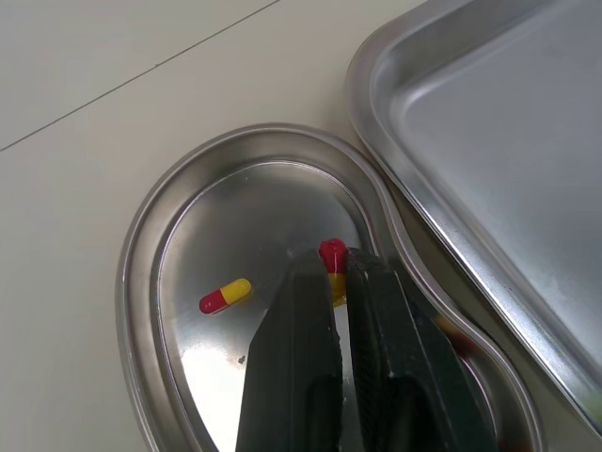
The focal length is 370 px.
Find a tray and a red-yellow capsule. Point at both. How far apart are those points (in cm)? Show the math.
Tray: at (256, 197), depth ≈ 16.7 cm
Red-yellow capsule: at (230, 294), depth ≈ 15.7 cm
Offset in the image plane ≈ 4.3 cm
Depth offset = 16.7 - 15.7 = 1.0 cm
Distance = sqrt(offset in the image plane^2 + depth offset^2) = sqrt(4.3^2 + 1.0^2) = 4.4 cm
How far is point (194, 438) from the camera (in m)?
0.134
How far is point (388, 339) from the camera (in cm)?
6.2
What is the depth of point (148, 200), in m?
0.158
